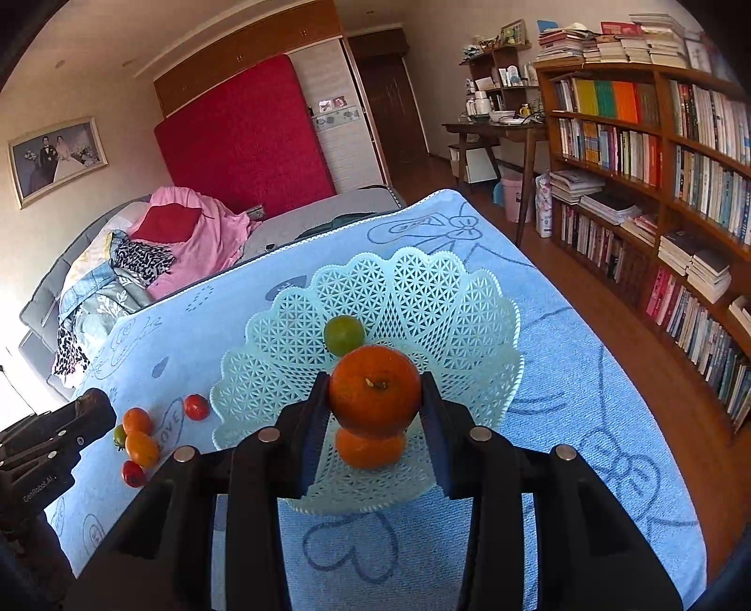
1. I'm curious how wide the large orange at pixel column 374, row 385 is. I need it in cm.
approximately 3.5 centimeters
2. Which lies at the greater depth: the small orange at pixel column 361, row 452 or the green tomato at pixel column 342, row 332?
the green tomato
